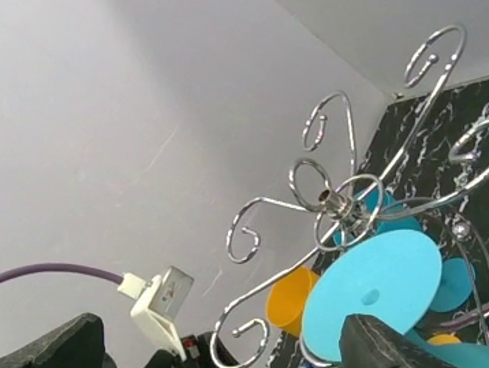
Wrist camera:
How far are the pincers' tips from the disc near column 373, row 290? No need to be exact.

12 cm

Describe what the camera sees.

A silver stand with curled arms fills the right half of a tilted view, with light blue round items and an orange one around it. A plain pale wall is behind it on the left, and a black surface with white veins is on the right. Dark gripper fingers show at the bottom edge, near a white piece and a purple cable.

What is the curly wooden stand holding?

The curly stand is shiny metal, not wooden.

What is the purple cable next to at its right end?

The purple cable runs up to a white plastic piece at its right end.

